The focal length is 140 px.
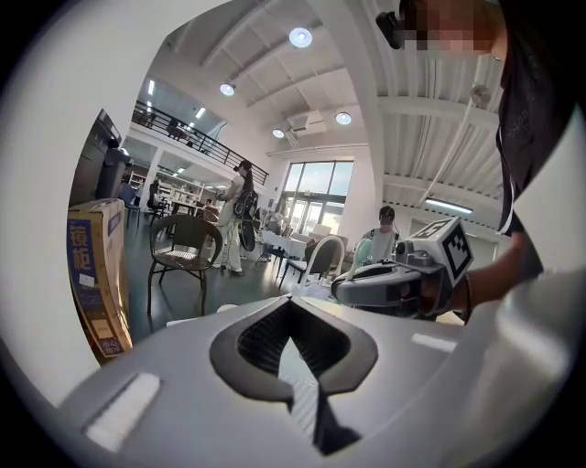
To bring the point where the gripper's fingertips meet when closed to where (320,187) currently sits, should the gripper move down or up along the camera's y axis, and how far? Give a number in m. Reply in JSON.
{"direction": "up", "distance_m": 1.975}

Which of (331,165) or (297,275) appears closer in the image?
(297,275)

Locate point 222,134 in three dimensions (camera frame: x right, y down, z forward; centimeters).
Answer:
(-288.8, -414.8, 484.5)

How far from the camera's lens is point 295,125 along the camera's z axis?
4.691m

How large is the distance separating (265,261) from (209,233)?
2.188 m

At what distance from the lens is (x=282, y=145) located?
661.0cm

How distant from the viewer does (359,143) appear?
440.2 centimetres

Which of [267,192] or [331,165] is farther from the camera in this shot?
[267,192]

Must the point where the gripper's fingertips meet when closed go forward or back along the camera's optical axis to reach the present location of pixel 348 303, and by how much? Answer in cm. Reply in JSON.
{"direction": "forward", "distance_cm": 3.5}

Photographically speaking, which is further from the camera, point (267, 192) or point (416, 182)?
point (267, 192)

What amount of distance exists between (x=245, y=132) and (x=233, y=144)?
89.3 centimetres

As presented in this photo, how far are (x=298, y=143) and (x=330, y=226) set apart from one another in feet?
13.873

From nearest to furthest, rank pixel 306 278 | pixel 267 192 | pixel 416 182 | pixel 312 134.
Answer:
1. pixel 306 278
2. pixel 416 182
3. pixel 312 134
4. pixel 267 192

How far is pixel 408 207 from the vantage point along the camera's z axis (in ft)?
12.271

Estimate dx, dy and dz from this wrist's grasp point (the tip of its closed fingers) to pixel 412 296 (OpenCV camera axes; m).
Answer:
(0.136, 0.024, 0.013)

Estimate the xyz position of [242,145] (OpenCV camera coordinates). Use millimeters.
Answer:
(-2252, -4006, 5636)

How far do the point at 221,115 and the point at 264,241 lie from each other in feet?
19.313

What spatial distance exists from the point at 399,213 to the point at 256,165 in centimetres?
656.5

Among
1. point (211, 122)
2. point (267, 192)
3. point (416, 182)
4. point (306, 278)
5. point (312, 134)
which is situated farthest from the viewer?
point (267, 192)

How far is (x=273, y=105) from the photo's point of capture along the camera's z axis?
461.7 cm

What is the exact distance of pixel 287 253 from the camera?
6.947ft

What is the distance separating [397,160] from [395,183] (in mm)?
633

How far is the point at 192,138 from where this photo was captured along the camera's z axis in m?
3.984

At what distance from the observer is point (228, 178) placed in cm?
557.2

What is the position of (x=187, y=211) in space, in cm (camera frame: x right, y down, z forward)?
(-227.8, -44.2, 262.1)

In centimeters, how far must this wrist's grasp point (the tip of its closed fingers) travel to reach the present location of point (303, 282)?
46.3

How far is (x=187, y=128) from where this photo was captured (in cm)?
384.3
